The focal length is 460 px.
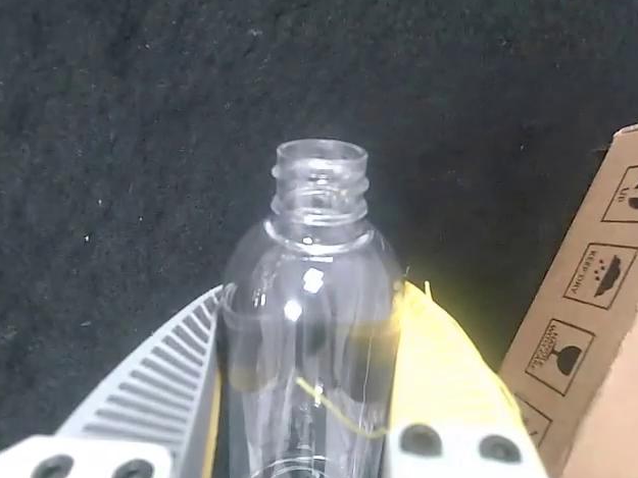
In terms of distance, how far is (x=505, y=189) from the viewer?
7.43 inches

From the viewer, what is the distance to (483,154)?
18.7 centimetres

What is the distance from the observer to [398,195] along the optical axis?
183 millimetres

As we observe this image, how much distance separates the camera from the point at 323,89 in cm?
17.8

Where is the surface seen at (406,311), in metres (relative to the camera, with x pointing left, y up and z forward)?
(-0.022, -0.018, 0.116)

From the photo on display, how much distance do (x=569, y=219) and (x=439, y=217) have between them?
5.4 cm

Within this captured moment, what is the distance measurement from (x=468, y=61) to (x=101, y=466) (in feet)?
0.595

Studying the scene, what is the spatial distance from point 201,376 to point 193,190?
0.092 m

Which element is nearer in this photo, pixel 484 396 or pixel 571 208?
pixel 484 396

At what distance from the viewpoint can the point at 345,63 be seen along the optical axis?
0.179 metres

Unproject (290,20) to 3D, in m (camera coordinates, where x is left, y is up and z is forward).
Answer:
(0.011, 0.083, 0.175)

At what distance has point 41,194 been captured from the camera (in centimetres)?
16.3

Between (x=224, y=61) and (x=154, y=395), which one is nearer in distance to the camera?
(x=154, y=395)

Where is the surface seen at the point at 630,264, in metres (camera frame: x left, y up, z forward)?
(-0.095, -0.008, 0.145)

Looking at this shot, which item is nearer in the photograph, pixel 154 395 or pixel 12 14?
pixel 154 395

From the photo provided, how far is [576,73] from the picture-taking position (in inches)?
7.54

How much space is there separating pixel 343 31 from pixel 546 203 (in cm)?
10.6

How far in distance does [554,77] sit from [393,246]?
0.095 meters

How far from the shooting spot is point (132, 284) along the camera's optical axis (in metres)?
0.170

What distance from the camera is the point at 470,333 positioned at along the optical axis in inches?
7.38

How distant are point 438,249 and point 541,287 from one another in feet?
0.141
